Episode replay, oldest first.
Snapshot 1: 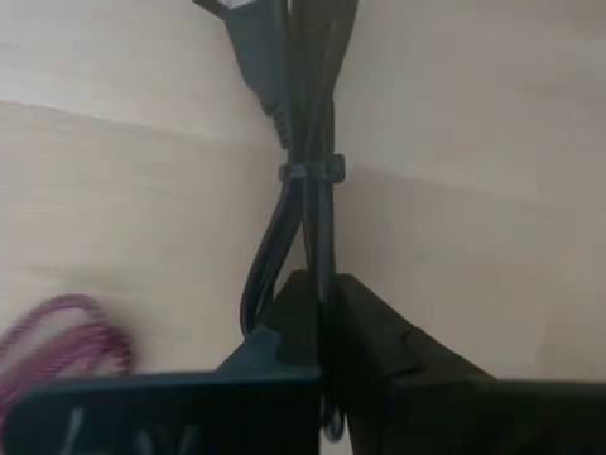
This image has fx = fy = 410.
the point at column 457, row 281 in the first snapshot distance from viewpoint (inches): 4.6
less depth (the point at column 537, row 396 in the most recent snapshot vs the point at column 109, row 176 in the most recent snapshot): point at column 537, row 396 in the most recent snapshot
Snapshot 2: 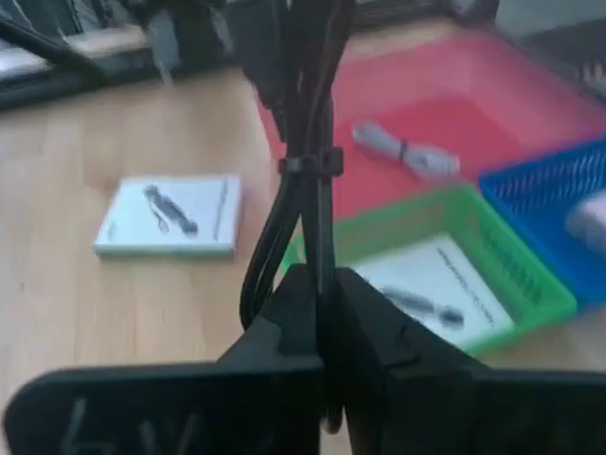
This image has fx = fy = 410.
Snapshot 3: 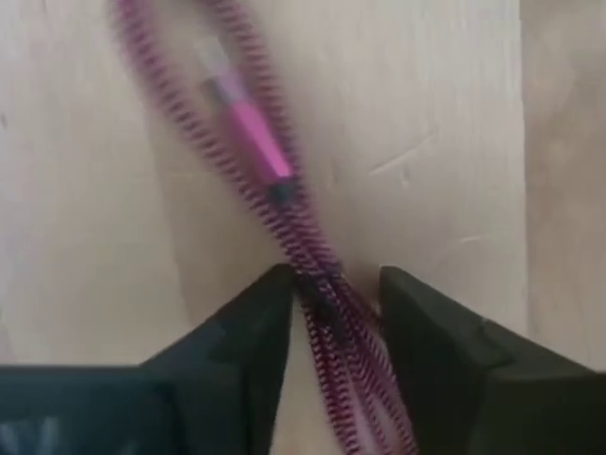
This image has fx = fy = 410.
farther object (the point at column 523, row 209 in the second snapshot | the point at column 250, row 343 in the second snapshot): point at column 523, row 209 in the second snapshot
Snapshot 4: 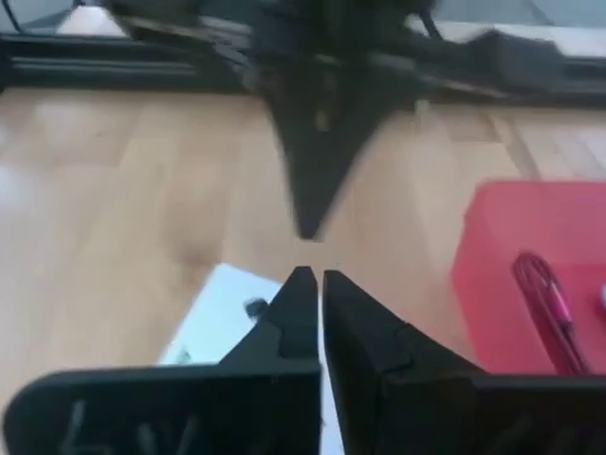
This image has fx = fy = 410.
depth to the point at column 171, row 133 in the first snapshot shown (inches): 4.6
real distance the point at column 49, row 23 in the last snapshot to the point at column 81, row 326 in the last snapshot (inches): 15.3
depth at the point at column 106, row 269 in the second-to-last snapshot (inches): 3.7
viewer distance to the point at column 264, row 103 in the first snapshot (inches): 4.2
